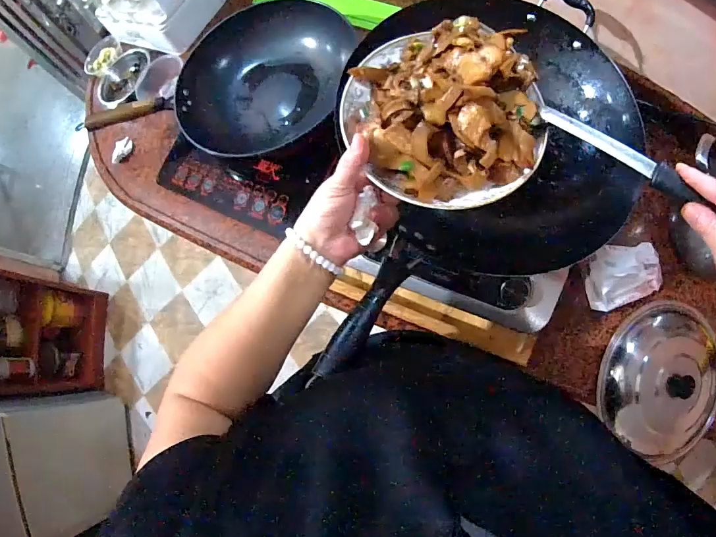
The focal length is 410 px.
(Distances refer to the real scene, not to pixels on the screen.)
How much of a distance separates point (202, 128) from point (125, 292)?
43.22 inches

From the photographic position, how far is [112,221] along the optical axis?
1.688 m

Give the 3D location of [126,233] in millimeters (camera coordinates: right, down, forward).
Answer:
(-1021, -144, 1564)

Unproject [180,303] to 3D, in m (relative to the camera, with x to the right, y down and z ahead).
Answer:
(-0.694, 0.135, 1.462)

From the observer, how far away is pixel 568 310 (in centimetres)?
60.1

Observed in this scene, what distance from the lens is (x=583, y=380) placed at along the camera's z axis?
0.574 m

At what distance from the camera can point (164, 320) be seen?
58.11 inches

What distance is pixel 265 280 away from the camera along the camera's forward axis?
0.371m

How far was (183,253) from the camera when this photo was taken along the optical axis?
60.36 inches

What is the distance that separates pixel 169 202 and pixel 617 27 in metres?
0.876

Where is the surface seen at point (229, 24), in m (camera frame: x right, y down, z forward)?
(-0.303, -0.519, 0.738)

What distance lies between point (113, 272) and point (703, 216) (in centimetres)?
180.7

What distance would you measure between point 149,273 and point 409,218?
53.84 inches

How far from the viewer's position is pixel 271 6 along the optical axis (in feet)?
2.388

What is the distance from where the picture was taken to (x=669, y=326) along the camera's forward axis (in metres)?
0.568

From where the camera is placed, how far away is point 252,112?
2.253 ft
